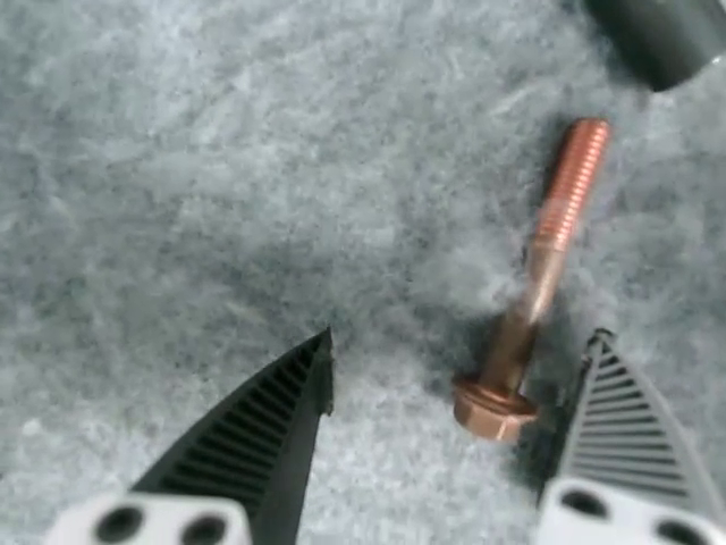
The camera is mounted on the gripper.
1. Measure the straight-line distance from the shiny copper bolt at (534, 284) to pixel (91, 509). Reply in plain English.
It comes to 9.4 cm.
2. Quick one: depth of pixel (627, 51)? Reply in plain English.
Approximately 10.8 cm.
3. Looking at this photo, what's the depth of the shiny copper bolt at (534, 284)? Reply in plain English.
Close to 11.6 cm.
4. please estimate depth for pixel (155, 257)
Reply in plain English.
The camera is 12.3 cm from pixel (155, 257).
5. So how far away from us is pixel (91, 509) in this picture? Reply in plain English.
About 7.3 cm from the camera.
